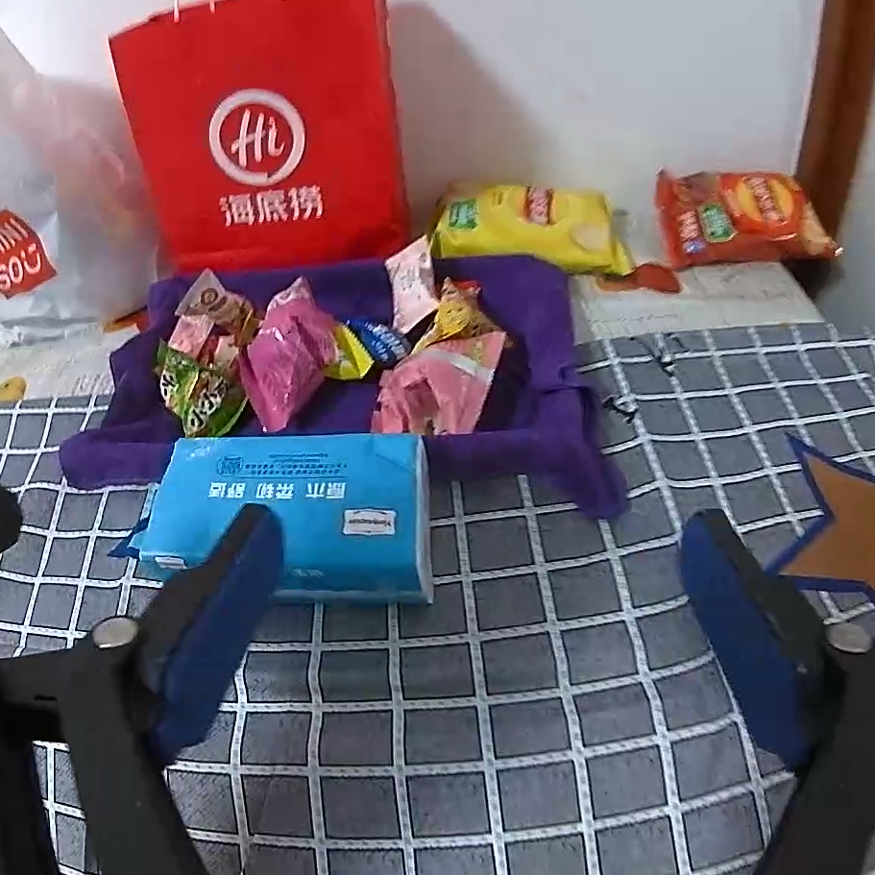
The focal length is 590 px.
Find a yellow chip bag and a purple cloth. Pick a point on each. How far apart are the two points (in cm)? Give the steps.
Yellow chip bag: at (558, 225), depth: about 54.4 cm
Purple cloth: at (543, 412), depth: about 38.0 cm
Offset in the image plane: about 16.3 cm
Depth offset = 54.4 - 38.0 = 16.4 cm
Distance = sqrt(offset in the image plane^2 + depth offset^2) = sqrt(16.3^2 + 16.4^2) = 23.1 cm
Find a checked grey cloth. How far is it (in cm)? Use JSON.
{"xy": [526, 759], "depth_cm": 23.6}
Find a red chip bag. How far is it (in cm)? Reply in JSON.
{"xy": [713, 216], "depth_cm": 55.5}
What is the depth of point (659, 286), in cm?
53.3
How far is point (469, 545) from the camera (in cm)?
33.7
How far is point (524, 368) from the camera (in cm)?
43.4
